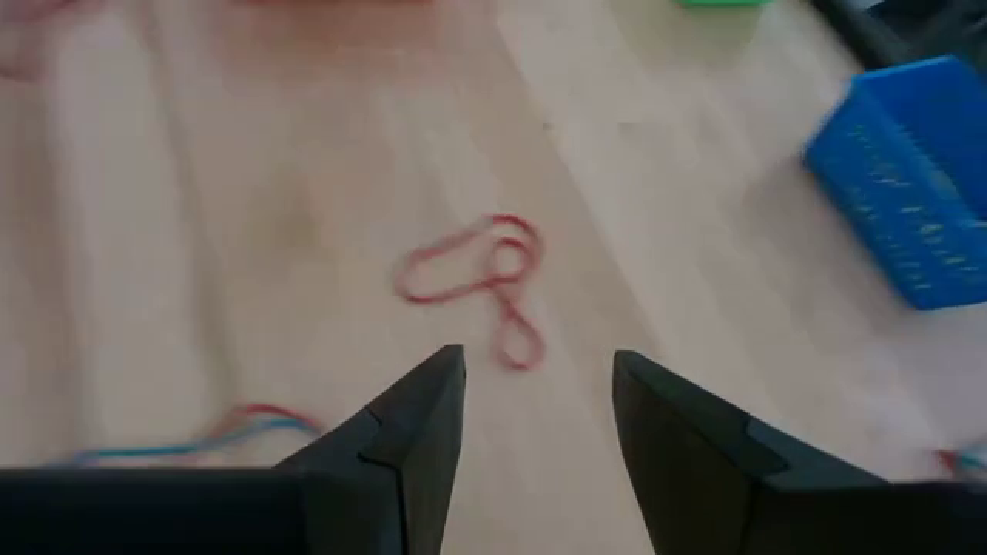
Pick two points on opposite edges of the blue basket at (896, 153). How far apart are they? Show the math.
Actual size ≈ 13.5 cm
Edges: (896, 68), (896, 285)
Size in pixels = 285 - 68 = 217 px
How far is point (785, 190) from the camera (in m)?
0.322
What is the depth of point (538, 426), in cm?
21.7
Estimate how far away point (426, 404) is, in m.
0.075
